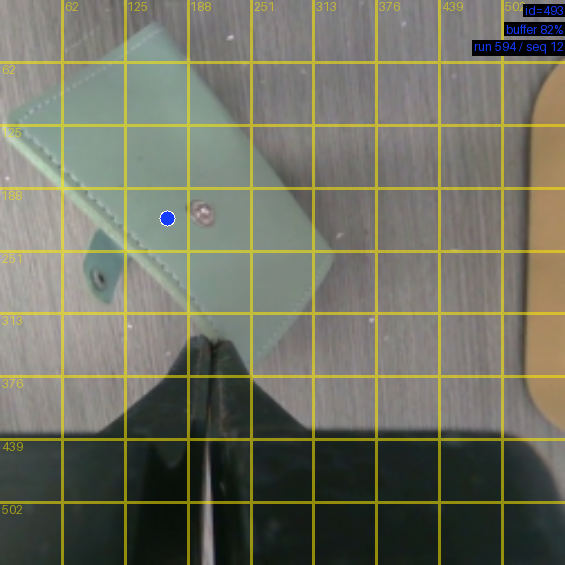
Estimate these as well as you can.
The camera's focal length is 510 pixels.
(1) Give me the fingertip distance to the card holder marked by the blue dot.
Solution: 4.1cm
